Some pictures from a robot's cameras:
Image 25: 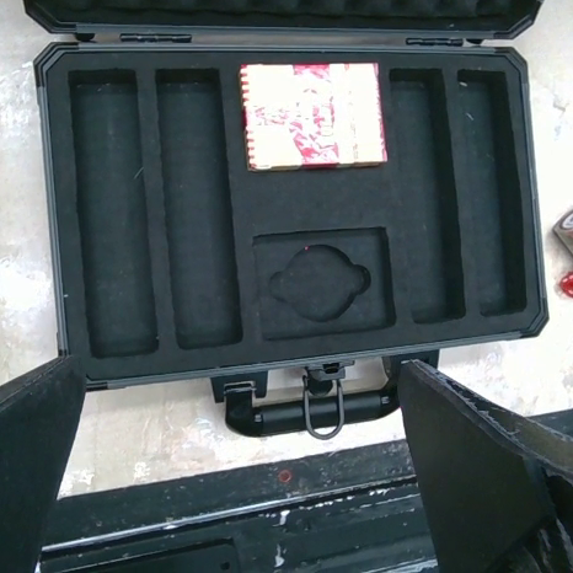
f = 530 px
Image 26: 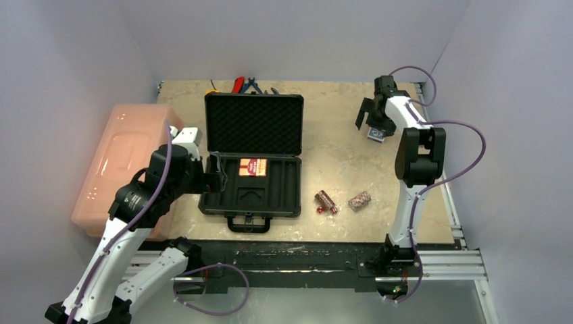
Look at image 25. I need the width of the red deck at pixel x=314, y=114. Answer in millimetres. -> The width of the red deck at pixel x=314, y=114 is 89 mm.
